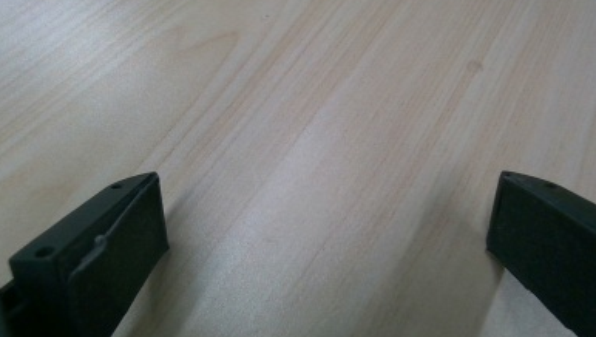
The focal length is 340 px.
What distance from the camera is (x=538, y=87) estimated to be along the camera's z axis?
0.419 feet

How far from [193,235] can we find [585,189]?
12.7 cm

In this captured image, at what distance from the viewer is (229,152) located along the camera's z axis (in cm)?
11.4

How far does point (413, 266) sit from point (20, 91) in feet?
0.495

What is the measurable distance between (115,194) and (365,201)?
7.1 cm

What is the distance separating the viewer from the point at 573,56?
134 millimetres

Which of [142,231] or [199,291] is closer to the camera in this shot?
[142,231]

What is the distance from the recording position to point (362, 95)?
12.5 cm

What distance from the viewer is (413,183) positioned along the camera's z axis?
11.1cm

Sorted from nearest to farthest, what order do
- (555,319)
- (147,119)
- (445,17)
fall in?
(555,319) → (147,119) → (445,17)

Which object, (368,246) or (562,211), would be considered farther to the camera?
(368,246)

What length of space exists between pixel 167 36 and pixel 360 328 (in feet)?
0.420

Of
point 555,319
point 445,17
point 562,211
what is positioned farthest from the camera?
point 445,17

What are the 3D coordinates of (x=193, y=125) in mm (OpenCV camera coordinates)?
(-37, -15, 118)

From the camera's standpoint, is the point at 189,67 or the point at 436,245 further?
the point at 189,67

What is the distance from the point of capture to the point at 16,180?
0.108 metres

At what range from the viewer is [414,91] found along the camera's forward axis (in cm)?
12.6

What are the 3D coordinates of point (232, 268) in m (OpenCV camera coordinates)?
(-0.019, 0.029, 0.098)

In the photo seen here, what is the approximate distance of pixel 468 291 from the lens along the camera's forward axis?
0.317 feet

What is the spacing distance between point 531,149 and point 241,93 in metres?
0.105

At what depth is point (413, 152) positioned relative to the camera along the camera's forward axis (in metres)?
0.115

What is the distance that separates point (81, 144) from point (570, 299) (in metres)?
0.142

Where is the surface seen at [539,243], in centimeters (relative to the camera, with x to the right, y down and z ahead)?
(5.4, 1.7, 7.5)
